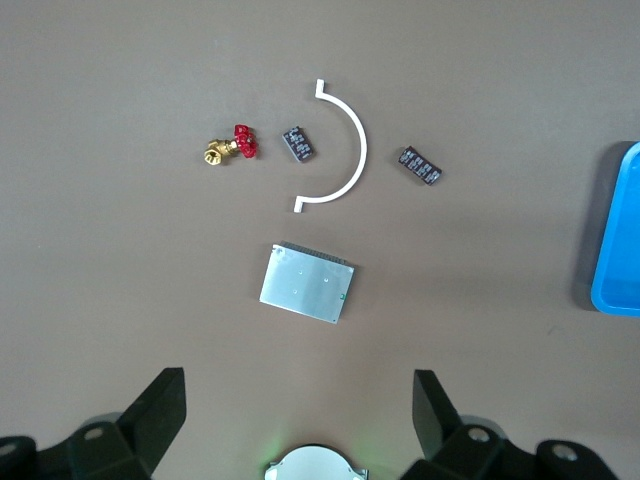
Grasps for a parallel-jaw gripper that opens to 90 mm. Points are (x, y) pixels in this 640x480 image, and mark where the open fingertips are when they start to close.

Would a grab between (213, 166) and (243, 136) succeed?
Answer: No

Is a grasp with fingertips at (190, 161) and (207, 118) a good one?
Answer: No

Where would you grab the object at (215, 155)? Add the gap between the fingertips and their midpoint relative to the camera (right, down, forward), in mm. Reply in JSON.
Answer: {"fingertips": [[226, 129], [230, 173]], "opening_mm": 67, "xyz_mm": [-147, -144, 600]}

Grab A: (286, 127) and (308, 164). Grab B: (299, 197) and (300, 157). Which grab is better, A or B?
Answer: A

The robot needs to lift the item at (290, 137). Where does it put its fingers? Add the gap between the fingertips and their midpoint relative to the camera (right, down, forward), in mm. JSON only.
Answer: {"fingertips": [[286, 152], [312, 136]], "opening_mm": 47, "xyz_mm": [-37, -152, 594]}

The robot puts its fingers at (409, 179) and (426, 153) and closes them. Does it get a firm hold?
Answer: Yes

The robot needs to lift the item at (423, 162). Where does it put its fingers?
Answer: [[407, 178], [427, 153]]

